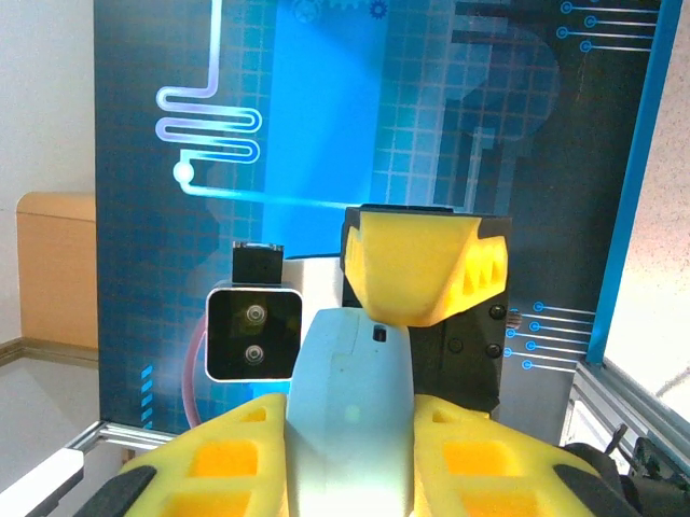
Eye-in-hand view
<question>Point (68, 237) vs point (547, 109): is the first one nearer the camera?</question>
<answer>no</answer>
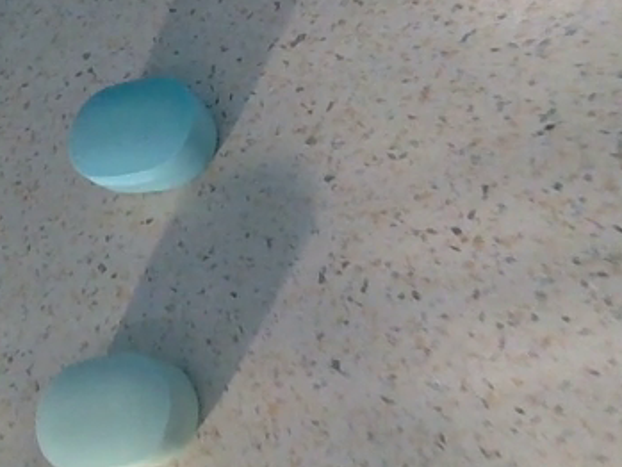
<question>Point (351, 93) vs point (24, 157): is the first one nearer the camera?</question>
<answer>yes</answer>
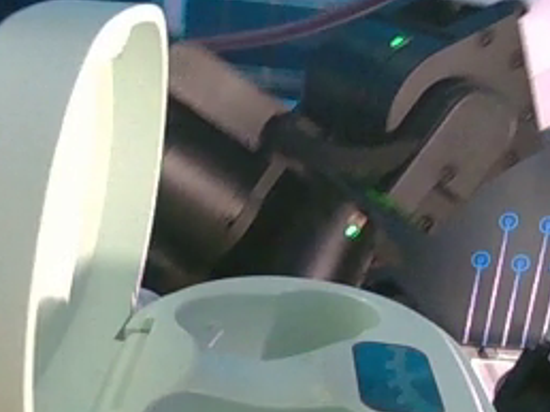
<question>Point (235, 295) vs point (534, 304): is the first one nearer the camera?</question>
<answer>yes</answer>
